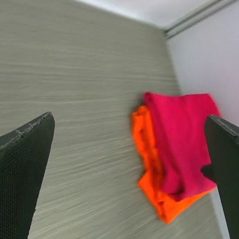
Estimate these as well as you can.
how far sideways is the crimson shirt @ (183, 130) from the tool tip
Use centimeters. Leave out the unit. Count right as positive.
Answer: 9.6
